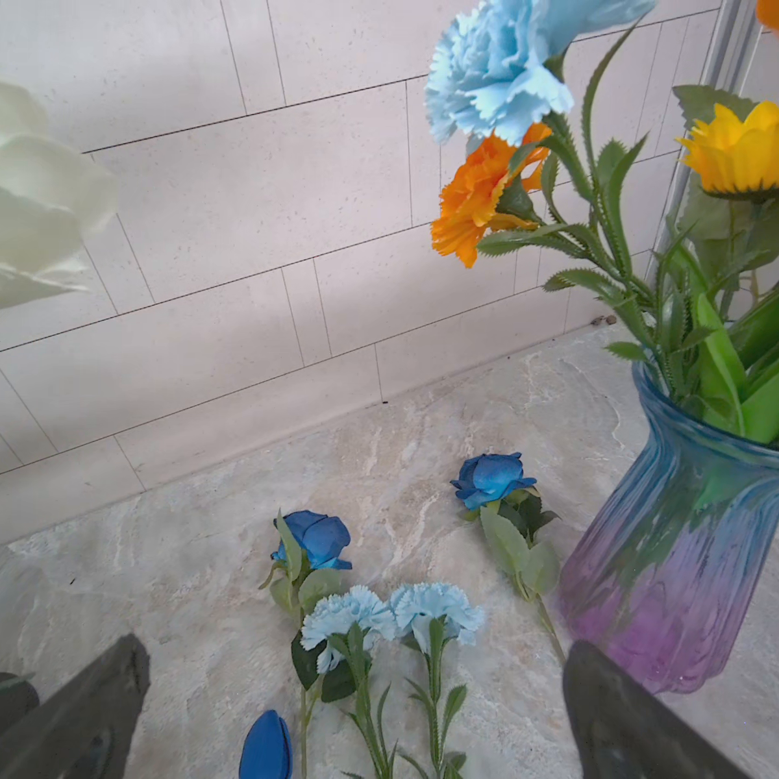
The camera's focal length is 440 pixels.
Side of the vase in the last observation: right.
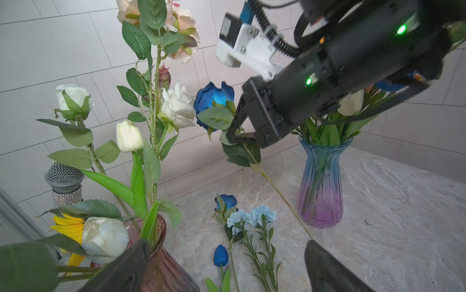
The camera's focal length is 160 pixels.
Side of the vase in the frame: right.
